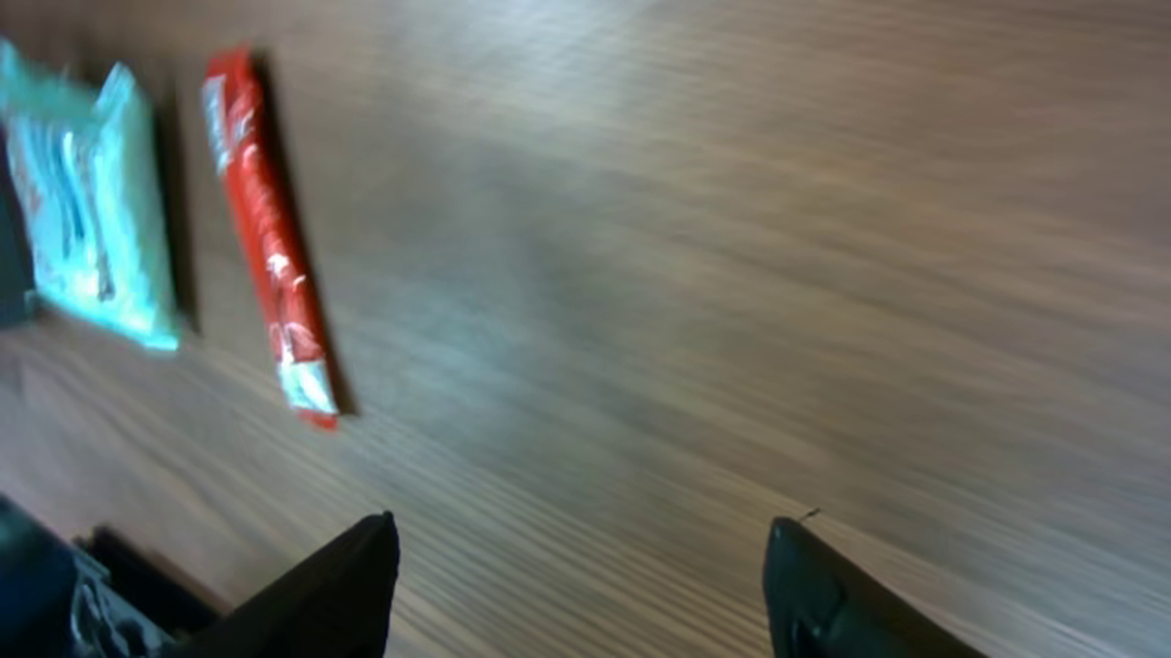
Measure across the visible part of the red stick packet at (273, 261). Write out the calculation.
Real size: about 15.4 cm
Opposite edges: (219, 56), (317, 425)
Apparent size = sqrt((317 - 219)^2 + (425 - 56)^2) = 382 px
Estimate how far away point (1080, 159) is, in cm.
12.4
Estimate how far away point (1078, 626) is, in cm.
15.3
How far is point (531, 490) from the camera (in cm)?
22.6
